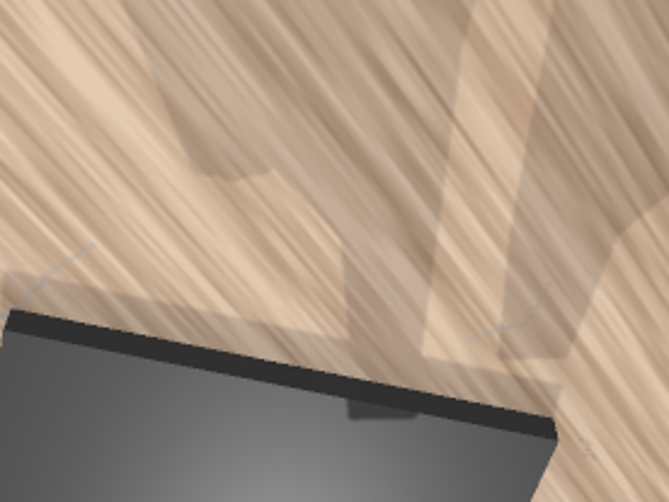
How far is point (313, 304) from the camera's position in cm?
13.6

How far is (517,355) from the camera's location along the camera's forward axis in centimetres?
14.0

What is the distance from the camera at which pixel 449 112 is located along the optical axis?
4.87 inches

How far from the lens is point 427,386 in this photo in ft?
0.465

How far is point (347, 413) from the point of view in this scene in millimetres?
138
